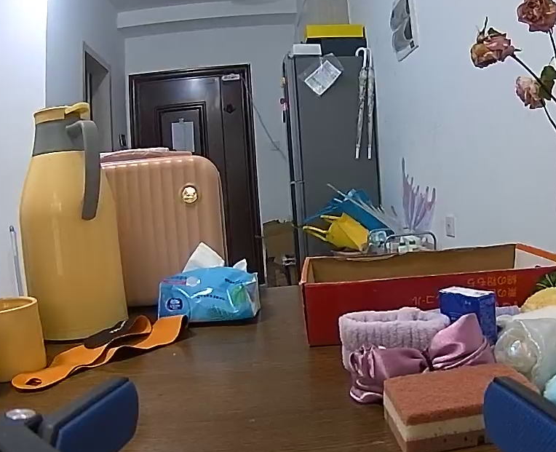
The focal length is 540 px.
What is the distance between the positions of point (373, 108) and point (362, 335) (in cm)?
311.6

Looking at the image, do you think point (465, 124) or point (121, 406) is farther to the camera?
point (465, 124)

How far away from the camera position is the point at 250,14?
4840 millimetres

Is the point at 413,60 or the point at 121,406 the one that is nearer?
the point at 121,406

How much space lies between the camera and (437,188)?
2.408 metres

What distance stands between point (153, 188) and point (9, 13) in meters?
2.728

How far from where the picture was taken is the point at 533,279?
0.568 m

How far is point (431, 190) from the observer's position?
247.0cm

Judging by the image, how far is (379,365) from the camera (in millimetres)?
403

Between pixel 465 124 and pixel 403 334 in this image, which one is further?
pixel 465 124

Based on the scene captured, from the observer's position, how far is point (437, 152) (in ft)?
7.724

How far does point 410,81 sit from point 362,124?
821mm

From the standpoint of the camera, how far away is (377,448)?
334 millimetres

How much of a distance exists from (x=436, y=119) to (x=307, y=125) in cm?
122.7

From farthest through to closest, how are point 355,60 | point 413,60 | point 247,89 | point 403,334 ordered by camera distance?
point 247,89 > point 355,60 > point 413,60 > point 403,334

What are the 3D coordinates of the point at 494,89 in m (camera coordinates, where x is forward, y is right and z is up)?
(1.707, 0.729, 0.473)

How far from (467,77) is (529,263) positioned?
140.7 centimetres

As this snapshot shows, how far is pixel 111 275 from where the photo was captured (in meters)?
0.706

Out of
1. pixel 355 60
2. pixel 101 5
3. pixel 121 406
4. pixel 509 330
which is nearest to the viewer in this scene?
pixel 121 406

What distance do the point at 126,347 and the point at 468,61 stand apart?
1.736 metres

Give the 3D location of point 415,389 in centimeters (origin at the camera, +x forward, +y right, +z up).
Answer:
(35.4, 9.4, -11.2)

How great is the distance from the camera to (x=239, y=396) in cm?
45.2

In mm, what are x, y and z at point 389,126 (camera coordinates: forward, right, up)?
(3103, 648, 587)
